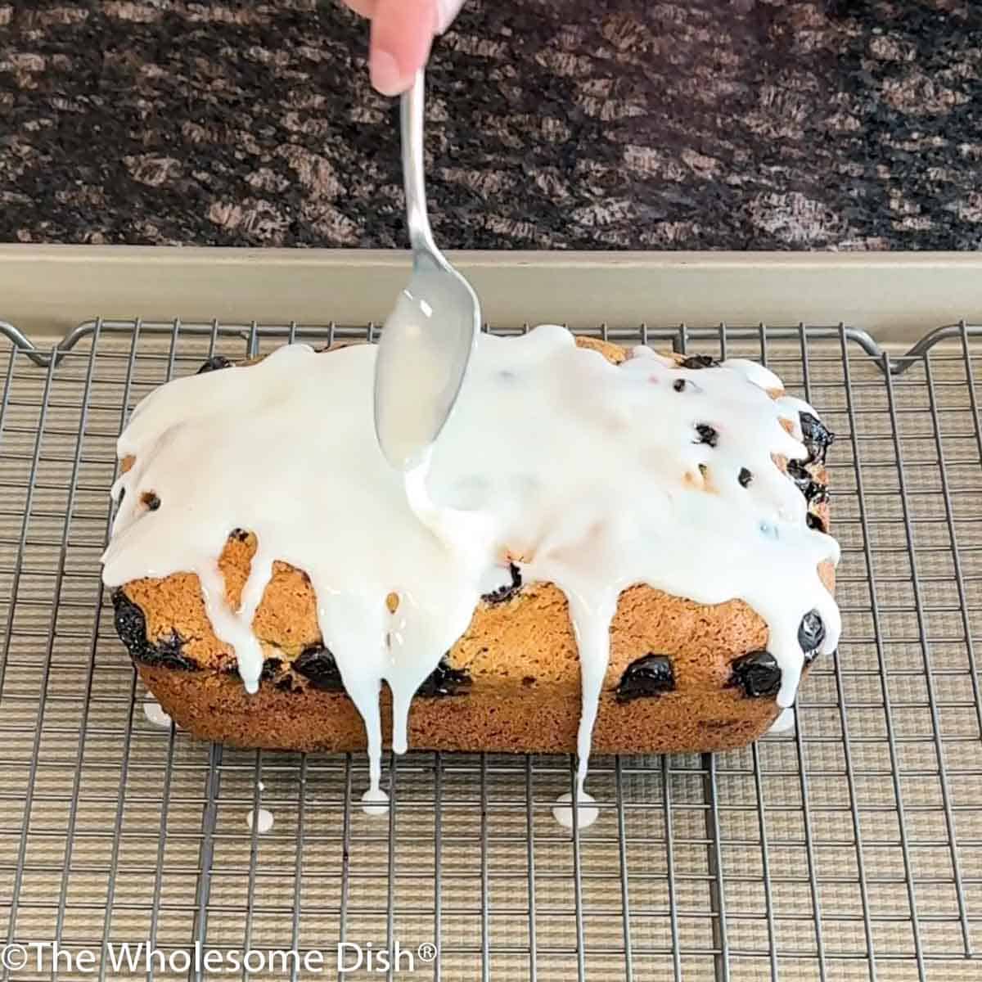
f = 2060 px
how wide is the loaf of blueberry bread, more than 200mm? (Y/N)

N

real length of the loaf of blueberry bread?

approximately 219mm

